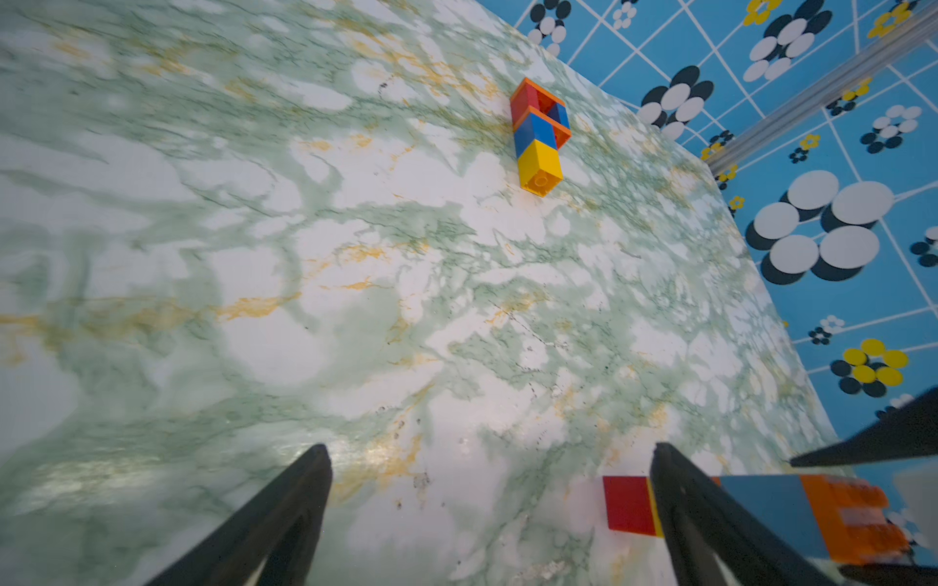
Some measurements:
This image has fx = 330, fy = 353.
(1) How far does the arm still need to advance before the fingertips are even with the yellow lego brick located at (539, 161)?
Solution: About 11.2 inches, forward only.
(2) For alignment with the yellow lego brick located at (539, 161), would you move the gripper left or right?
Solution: I'd say right.
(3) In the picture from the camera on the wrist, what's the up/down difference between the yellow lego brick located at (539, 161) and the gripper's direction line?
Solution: Go 1.3 inches up.
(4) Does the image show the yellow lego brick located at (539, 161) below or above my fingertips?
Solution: In the image, the yellow lego brick located at (539, 161) is above the fingertips.
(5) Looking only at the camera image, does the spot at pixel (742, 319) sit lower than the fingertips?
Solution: No.
